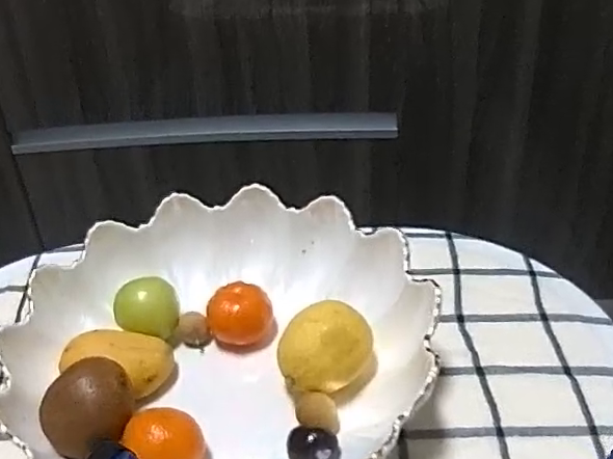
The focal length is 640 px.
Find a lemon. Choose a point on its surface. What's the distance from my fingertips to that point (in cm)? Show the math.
Where the fingertips would meet: at (377, 445), depth ≈ 12.9 cm
Lemon: at (323, 349), depth ≈ 38.0 cm
Ahead = object depth - fingertip depth = 38.0 - 12.9 = 25.1 cm
Right of the fingertips ≈ -3.0 cm
Down from the fingertips ≈ 1.2 cm
Distance = √(ahead² + right² + down²) = √(25.1² + (-3.0)² + 1.2²) = 25.3 cm
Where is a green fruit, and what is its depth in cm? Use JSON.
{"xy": [144, 306], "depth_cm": 42.0}
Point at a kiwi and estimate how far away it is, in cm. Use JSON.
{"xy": [87, 405], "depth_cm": 33.0}
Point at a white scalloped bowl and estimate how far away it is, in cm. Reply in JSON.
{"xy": [307, 254], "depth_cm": 48.3}
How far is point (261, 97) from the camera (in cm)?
83.5
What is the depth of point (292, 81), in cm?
82.3
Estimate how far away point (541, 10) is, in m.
0.756
